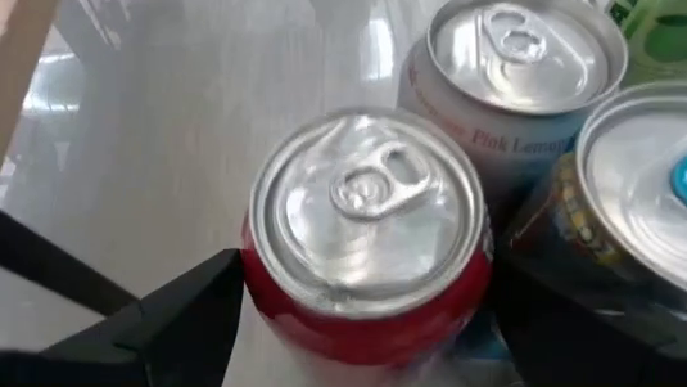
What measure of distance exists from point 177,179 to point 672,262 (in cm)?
24.4

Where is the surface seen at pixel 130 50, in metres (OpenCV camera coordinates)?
(-0.168, -0.112, 0.321)

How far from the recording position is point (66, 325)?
0.210 m

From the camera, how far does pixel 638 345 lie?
2.58 inches

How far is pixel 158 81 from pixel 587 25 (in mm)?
274

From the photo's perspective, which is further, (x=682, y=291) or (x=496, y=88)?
(x=496, y=88)

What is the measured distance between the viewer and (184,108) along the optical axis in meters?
0.288

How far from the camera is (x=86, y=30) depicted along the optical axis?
1.106 ft

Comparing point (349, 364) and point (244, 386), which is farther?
point (244, 386)

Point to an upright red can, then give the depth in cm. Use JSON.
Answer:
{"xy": [364, 250], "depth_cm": 8.8}

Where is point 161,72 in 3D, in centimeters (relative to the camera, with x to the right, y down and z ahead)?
(-13.7, -9.0, 30.7)

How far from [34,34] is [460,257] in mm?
116

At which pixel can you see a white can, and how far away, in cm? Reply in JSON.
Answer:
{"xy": [513, 67], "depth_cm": 12.2}

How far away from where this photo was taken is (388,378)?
4.28 inches

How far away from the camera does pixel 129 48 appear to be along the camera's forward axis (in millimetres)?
323

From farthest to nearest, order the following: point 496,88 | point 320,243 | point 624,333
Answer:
point 496,88
point 320,243
point 624,333

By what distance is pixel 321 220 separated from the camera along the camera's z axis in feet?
0.299

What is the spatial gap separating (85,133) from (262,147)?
12.7 centimetres

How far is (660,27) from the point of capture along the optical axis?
22.9 cm
